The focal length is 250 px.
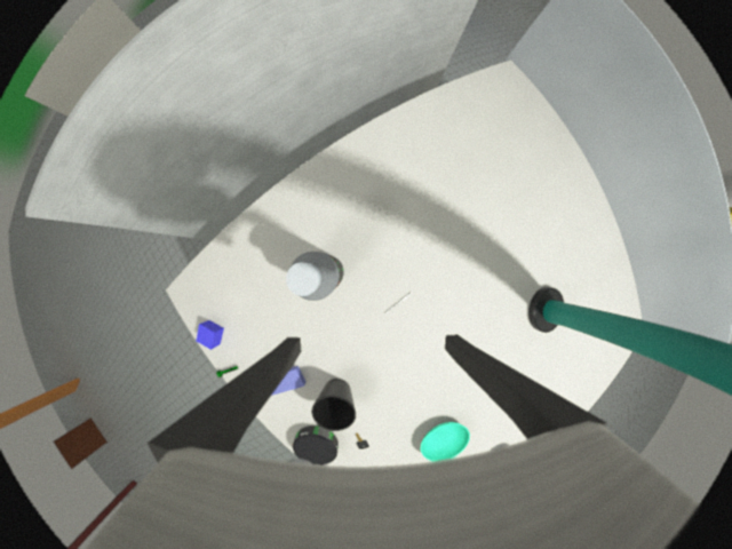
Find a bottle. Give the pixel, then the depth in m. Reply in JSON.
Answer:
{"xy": [310, 277], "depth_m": 0.220}

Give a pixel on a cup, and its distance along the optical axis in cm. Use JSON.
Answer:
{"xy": [334, 407], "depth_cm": 38.0}

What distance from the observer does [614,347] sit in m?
0.42

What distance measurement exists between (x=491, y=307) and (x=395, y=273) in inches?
7.27

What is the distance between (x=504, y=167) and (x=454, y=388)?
0.42 m

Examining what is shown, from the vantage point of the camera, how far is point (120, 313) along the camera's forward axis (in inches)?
42.64

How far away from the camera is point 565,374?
1.376 ft

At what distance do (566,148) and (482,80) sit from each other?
247 mm

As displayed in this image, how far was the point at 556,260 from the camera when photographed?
40.6 cm

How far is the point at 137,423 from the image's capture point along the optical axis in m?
1.12

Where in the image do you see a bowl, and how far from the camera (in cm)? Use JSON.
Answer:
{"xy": [445, 442], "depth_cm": 41.2}

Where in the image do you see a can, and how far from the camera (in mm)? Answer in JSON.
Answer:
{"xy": [316, 445], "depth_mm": 373}

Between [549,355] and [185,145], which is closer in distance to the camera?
[185,145]

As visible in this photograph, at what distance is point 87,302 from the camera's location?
3.500ft

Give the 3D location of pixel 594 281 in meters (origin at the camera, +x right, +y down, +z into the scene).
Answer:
(0.525, 0.017, 0.412)

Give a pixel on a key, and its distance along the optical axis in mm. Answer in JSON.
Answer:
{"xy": [361, 443], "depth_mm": 408}

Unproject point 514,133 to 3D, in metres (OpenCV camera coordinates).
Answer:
(0.300, -0.286, 0.392)

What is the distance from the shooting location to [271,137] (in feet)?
1.63

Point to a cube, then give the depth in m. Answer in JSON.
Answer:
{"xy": [209, 334], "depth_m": 0.359}

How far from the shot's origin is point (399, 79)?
561mm

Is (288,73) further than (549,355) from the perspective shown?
No

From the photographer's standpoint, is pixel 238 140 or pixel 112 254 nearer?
pixel 238 140

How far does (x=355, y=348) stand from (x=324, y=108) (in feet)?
1.78
